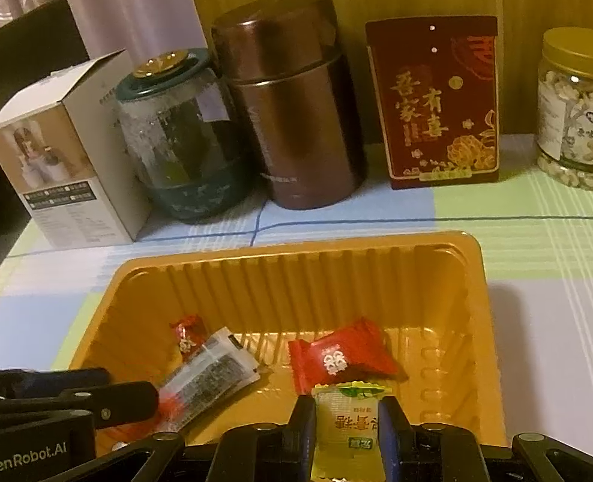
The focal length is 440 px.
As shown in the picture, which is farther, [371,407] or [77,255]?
[77,255]

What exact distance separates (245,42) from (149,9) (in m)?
1.107

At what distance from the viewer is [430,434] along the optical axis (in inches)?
3.46

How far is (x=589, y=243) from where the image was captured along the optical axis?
1.039ft

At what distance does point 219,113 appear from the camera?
1.363ft

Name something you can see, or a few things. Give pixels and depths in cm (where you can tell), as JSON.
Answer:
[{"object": "clear black-printed packet", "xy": [210, 374]}, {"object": "orange plastic tray", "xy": [300, 263], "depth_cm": 29.8}, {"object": "small red candy", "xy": [186, 335], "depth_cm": 33.0}, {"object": "yellow candy", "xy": [348, 431], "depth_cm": 12.0}]

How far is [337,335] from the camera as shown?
28.2cm

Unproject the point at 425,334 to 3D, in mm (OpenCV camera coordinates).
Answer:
(89, 63, 295)

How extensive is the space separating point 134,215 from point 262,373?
0.851 ft

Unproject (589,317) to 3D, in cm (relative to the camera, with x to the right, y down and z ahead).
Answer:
(20.7, 4.9, 26.7)

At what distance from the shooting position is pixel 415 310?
0.968 feet

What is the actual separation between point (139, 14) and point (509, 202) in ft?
4.183

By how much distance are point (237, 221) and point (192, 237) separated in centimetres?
4.9

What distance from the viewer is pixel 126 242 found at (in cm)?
47.3

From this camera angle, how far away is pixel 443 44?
320 mm

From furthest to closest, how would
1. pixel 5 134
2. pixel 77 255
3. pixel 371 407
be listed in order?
pixel 77 255 → pixel 5 134 → pixel 371 407

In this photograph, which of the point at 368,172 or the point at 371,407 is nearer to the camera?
the point at 371,407

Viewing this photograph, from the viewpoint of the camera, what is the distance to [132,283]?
334 millimetres
